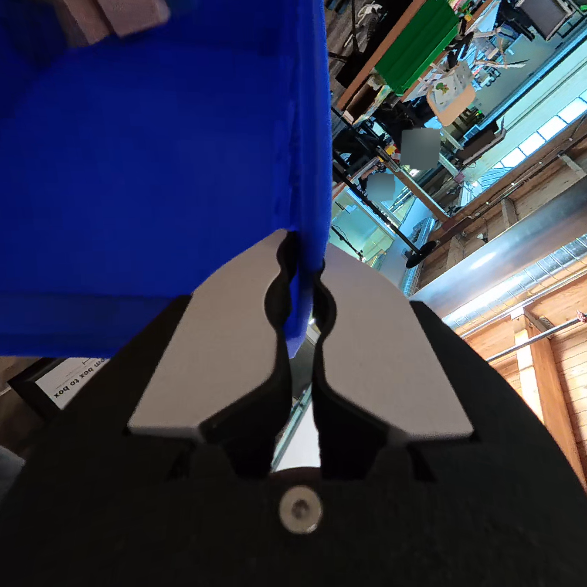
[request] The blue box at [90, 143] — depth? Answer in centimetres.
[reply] 23.4 centimeters
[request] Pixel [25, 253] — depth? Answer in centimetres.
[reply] 19.8 centimeters
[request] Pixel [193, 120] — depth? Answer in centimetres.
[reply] 25.2 centimeters
